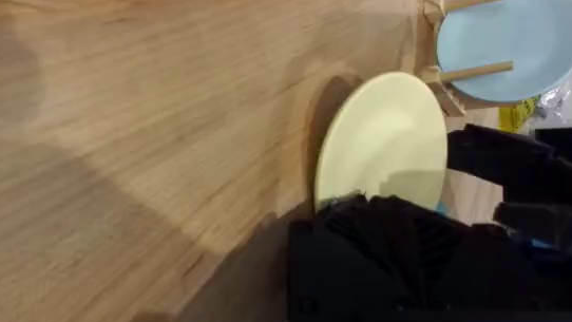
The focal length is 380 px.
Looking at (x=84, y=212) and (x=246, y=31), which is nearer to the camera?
(x=84, y=212)

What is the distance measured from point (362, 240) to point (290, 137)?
5.6 cm

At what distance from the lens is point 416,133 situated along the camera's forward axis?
213mm

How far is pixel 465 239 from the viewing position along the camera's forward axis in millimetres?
158

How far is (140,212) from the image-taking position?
110 millimetres

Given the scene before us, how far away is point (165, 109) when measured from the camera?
0.388 ft

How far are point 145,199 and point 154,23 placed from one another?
0.052 m

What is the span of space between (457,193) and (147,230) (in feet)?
1.524

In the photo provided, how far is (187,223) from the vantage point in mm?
124

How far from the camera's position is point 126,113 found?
107 millimetres

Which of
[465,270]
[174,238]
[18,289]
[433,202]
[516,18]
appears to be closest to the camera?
[18,289]

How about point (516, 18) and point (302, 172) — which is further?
point (516, 18)

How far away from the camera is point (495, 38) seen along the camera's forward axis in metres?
0.351

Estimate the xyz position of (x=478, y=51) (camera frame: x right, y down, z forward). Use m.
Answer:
(0.174, -0.099, 0.356)

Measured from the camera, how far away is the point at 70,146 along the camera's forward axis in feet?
0.309

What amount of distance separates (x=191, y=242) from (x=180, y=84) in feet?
0.169

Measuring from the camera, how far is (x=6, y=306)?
82mm

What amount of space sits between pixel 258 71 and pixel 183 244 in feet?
0.248

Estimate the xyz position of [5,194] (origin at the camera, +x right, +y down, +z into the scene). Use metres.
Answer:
(-0.061, 0.007, 0.082)

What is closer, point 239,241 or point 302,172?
point 239,241

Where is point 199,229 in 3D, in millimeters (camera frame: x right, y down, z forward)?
(-29, 23, 129)

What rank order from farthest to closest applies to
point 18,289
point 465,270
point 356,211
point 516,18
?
point 516,18
point 356,211
point 465,270
point 18,289
